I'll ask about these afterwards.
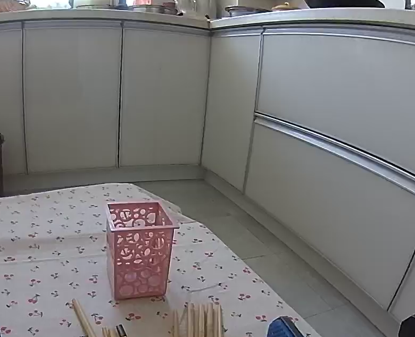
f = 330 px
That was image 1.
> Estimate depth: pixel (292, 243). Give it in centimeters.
I'd say 109.0 cm.
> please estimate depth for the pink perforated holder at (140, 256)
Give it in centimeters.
Roughly 36.3 cm from the viewpoint.
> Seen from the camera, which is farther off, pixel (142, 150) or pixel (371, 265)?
Pixel (142, 150) lies farther out.
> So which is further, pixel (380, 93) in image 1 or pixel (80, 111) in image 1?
Pixel (80, 111) in image 1, I'd say.
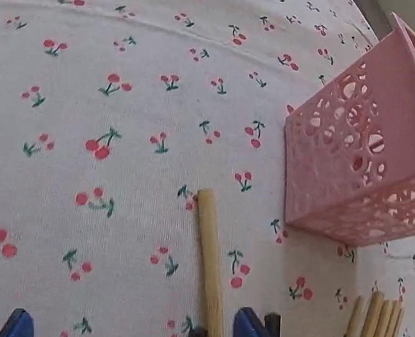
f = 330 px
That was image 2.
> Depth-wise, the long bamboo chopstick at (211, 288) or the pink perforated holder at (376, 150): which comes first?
The pink perforated holder is closest.
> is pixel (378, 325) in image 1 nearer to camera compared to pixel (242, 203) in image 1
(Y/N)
Y.
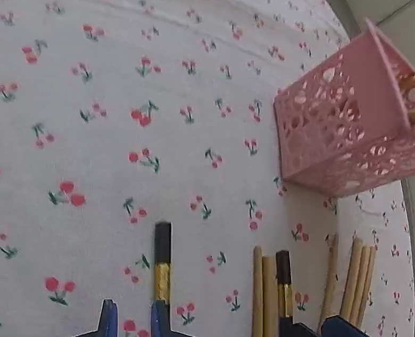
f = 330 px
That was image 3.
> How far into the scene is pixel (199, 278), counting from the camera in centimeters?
The camera is 16.8 cm from pixel (199, 278).
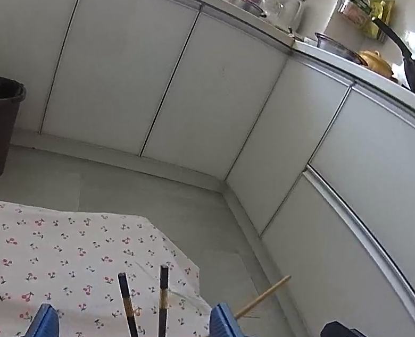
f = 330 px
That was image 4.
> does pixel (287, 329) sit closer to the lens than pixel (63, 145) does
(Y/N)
Y.
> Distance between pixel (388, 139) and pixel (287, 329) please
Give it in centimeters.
They're about 65.1 cm apart.
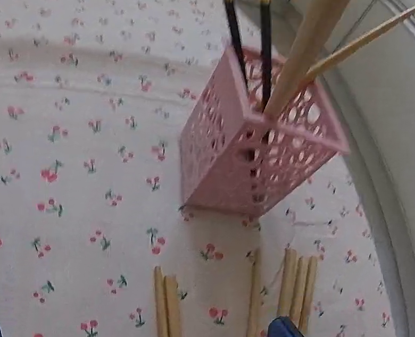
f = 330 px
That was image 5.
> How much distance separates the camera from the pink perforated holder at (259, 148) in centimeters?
Roughly 18.7 cm.
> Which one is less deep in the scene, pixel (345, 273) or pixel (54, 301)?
Pixel (54, 301), by the look of it.
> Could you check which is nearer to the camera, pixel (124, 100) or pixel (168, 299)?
Going with pixel (168, 299).
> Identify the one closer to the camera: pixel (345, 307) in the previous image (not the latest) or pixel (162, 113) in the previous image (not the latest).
I'd say pixel (345, 307) in the previous image (not the latest).
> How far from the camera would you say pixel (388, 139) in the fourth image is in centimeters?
I'd estimate 80.0 cm.
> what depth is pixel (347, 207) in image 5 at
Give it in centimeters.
Maybe 32.8 cm.
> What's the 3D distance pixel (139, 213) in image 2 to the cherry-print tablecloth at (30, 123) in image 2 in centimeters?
I get 6.8 cm.
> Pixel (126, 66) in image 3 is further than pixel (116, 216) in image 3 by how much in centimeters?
Approximately 3.6 cm.
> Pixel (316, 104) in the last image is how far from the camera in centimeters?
I'd say 22.9 cm.
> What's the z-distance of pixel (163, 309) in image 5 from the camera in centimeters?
Approximately 19.0 cm.
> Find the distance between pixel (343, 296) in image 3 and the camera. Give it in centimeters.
Approximately 22.7 cm.
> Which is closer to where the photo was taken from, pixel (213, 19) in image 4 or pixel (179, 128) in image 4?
Closer: pixel (213, 19) in image 4
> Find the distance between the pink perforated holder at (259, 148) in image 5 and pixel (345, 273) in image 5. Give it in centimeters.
The distance is about 17.1 cm.
